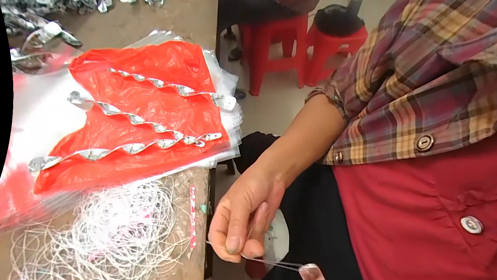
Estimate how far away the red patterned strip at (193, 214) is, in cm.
30.0
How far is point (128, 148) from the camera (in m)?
0.333
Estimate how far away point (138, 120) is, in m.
0.368
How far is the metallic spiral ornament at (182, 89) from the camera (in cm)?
40.5
